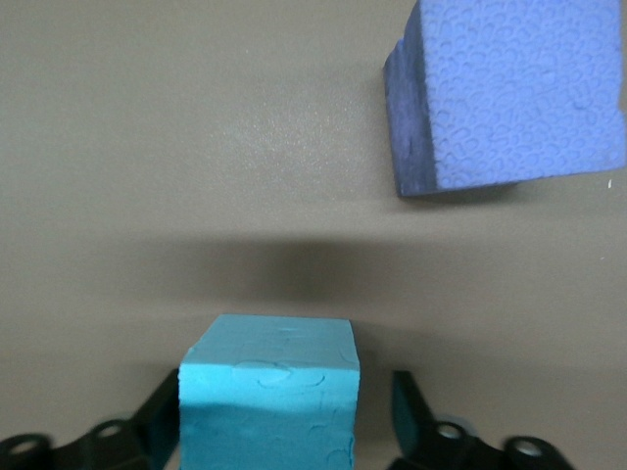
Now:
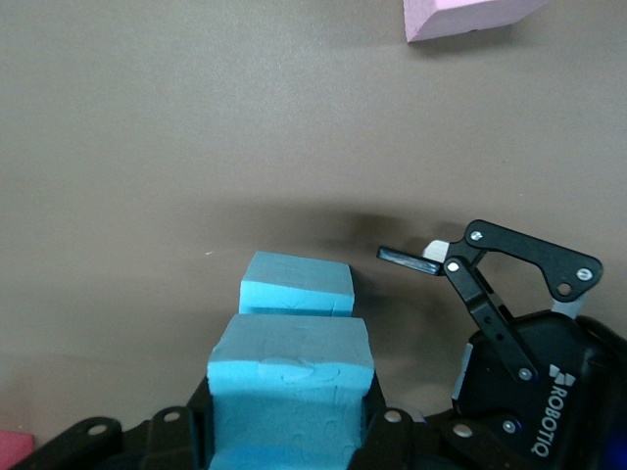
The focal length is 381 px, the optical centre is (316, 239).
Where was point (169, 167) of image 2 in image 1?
out of view
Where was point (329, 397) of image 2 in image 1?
moved
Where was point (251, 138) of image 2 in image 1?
out of view
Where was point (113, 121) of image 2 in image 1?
[607, 363]
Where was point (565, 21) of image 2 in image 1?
out of view
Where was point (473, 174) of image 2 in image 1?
out of view
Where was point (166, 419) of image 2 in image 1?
on the gripper
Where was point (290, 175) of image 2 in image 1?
out of view
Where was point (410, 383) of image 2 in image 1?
out of view
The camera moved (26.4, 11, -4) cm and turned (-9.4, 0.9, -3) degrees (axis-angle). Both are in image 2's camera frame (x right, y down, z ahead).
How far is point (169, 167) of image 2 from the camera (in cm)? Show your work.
Match in image 1: out of view, so can't triangulate
Depth ≈ 24.2 cm
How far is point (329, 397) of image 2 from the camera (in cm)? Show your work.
Match in image 1: it moved, so can't triangulate
Depth ≈ 13.6 cm
